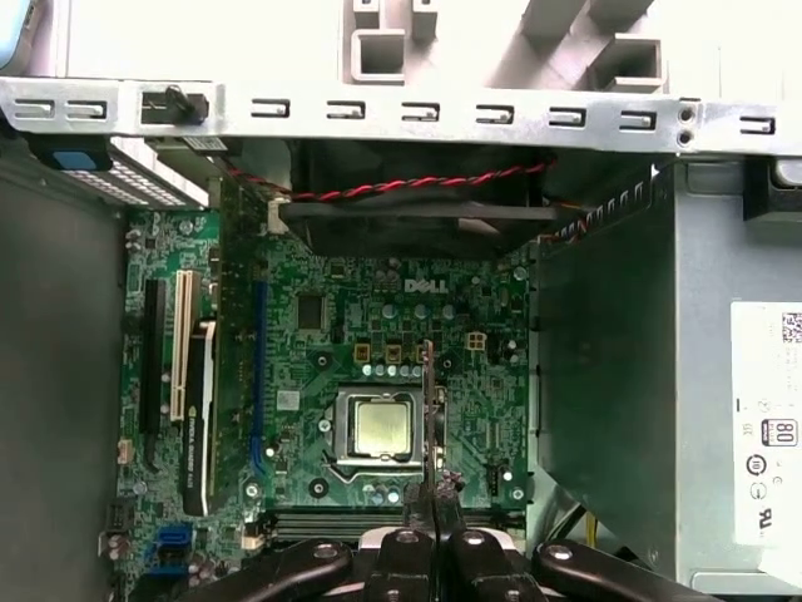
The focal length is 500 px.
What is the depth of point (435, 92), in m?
0.148
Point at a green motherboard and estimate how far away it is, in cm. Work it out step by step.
Pixel: (316, 432)
Opposite edges: (123, 381), (528, 390)
Apparent size = √((528 − 123)² + (390 − 381)²) = 405 px
True size ≈ 24.4 cm
Distance = focal length × true size / apparent size = 500 × 24.4 / 405 = 30.1 cm
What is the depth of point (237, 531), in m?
0.294
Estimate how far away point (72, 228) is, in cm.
25.7
